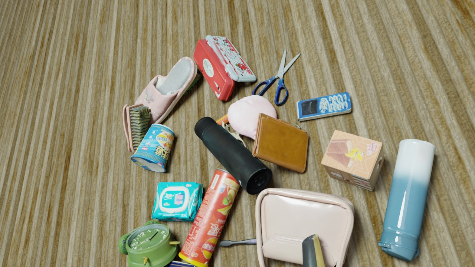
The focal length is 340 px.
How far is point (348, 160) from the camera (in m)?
0.648
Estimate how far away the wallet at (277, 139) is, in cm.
75.7
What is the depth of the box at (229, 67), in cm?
96.2
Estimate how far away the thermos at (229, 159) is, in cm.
79.5
